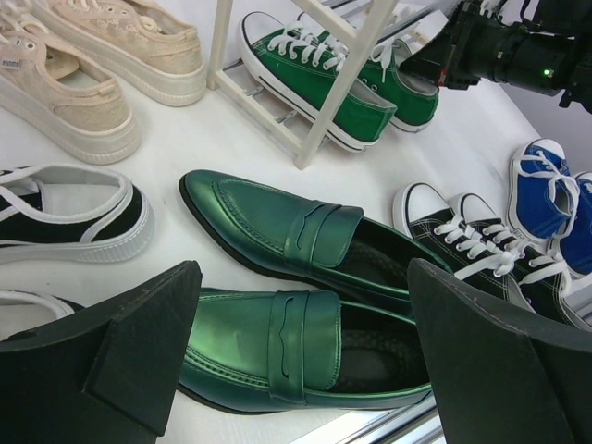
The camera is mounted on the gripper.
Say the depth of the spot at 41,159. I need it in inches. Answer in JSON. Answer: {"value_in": 15.0}
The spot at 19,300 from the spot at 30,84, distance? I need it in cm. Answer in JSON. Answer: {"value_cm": 21.9}
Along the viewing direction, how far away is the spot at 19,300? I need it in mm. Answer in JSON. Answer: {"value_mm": 262}
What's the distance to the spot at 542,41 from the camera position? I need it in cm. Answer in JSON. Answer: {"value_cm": 37.5}
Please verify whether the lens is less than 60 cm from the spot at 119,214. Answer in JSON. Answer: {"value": true}
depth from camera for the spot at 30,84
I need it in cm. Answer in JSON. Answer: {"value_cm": 35.0}
